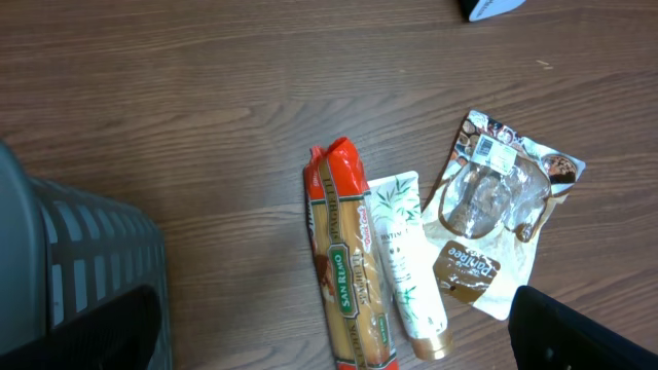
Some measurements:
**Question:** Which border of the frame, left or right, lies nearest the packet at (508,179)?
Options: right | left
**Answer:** right

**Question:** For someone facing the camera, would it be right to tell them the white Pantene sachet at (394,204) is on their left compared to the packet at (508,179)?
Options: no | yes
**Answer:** no

